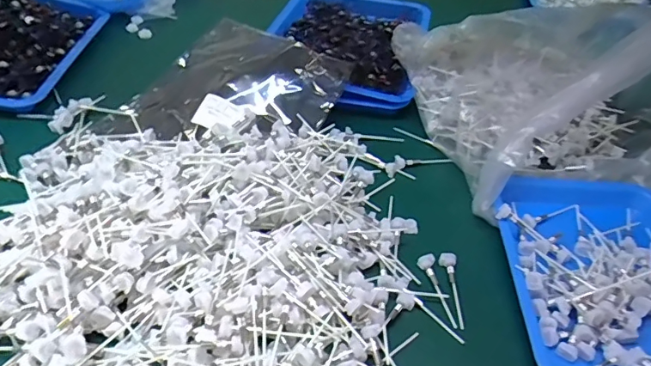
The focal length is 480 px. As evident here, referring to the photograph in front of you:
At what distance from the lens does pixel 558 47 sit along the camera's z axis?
2.712 feet

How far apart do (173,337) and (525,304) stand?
343mm

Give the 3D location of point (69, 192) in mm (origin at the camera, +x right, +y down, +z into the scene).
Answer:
(-264, 10, 529)

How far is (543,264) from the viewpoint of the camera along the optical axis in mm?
525

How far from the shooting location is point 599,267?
0.510 metres

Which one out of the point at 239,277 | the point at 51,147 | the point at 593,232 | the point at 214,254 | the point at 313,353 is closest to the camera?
the point at 313,353

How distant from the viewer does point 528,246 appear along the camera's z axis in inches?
21.44

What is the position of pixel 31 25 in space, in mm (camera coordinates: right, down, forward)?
(-471, -254, 836)

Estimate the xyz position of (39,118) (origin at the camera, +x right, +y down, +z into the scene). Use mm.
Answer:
(-405, -91, 733)

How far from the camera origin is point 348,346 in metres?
0.431

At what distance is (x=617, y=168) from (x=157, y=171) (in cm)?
62.2

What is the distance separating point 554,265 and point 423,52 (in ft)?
1.373

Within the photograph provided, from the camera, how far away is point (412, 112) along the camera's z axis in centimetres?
73.5

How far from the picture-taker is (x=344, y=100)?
0.758 m

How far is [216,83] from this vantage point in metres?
0.732

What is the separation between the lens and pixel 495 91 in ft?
2.229

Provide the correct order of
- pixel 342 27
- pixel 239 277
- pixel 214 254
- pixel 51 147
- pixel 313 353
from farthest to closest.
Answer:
1. pixel 342 27
2. pixel 51 147
3. pixel 214 254
4. pixel 239 277
5. pixel 313 353

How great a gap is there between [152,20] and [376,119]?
1.750ft

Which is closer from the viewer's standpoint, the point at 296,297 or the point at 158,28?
the point at 296,297

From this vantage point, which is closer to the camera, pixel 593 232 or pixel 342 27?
pixel 593 232

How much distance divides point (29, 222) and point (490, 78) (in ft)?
1.974

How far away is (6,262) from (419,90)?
22.11 inches

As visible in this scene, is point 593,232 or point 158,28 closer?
point 593,232
